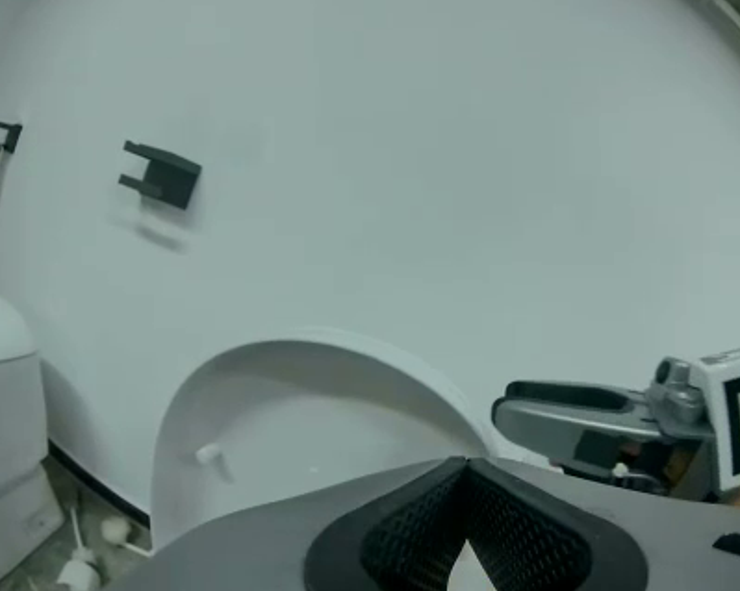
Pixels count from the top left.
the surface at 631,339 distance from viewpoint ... 46.7 centimeters
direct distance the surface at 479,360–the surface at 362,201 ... 39.4 centimeters
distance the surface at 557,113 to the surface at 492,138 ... 17.1 centimeters
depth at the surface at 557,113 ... 46.3 centimeters
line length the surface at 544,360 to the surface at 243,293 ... 64.8 centimeters
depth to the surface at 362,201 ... 54.2 centimeters
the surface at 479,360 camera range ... 53.0 centimeters
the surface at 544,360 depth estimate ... 50.8 centimeters
